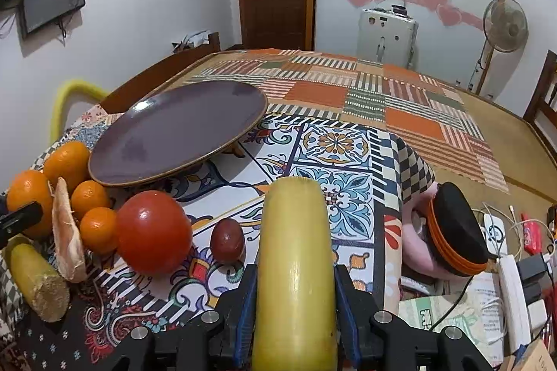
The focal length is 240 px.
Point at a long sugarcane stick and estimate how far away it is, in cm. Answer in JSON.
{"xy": [295, 279], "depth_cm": 9.5}
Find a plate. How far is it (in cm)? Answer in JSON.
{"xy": [173, 132], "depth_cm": 21.2}
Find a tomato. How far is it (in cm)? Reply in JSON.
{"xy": [153, 232], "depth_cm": 10.4}
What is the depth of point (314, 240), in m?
0.109
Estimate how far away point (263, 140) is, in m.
0.211
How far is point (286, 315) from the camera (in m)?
0.086
